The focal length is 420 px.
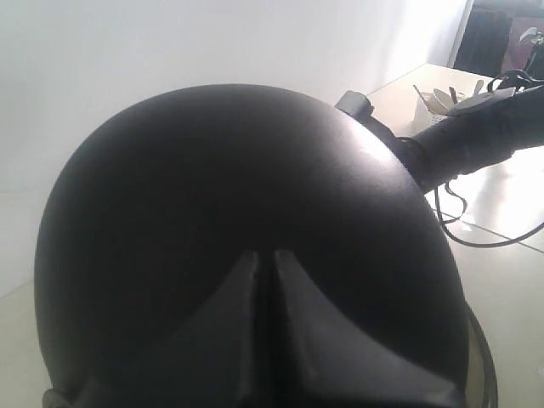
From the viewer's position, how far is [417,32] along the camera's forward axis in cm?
145.4

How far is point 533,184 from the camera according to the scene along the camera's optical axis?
902 millimetres

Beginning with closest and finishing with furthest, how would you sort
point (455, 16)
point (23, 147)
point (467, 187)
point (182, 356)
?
point (182, 356) → point (23, 147) → point (467, 187) → point (455, 16)

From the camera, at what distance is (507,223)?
0.775m

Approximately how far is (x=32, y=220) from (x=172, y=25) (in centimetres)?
32.8

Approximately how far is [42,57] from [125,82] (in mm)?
116

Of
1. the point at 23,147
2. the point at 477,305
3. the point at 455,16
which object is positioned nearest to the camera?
the point at 23,147

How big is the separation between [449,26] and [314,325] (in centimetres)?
191.0

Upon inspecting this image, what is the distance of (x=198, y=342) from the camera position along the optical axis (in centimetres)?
6.9

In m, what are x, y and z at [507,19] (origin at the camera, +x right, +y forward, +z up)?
(1.394, 2.481, 0.970)

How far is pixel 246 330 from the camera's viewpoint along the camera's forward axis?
74 millimetres

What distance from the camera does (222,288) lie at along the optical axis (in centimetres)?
9.1

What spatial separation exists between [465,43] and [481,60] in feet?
0.955

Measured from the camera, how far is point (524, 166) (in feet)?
3.181

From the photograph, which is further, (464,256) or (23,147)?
(464,256)

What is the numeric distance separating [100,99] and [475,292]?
595 millimetres

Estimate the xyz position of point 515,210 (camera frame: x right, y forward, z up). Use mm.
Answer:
(472, 814, -48)

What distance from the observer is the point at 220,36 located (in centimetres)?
69.6

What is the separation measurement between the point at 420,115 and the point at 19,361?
0.999 meters

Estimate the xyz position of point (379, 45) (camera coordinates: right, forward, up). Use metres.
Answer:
(0.322, 1.240, 0.412)

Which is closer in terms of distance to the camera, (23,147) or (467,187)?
(23,147)

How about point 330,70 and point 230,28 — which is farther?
point 330,70

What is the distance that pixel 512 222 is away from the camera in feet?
2.552
